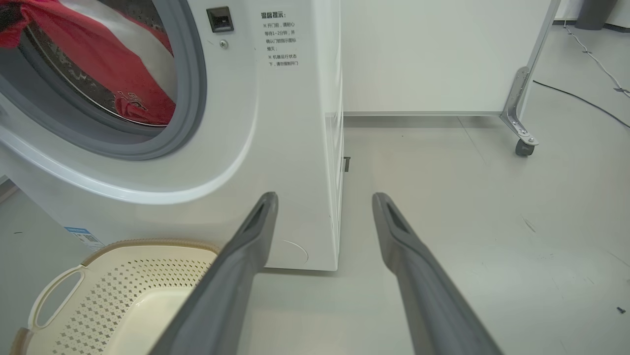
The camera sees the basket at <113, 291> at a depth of 17 inches.
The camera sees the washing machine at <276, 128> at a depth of 10 inches.
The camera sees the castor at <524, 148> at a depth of 28 inches.
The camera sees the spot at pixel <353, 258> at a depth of 20 inches.
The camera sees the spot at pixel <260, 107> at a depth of 10 inches.
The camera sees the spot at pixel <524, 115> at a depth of 36 inches.
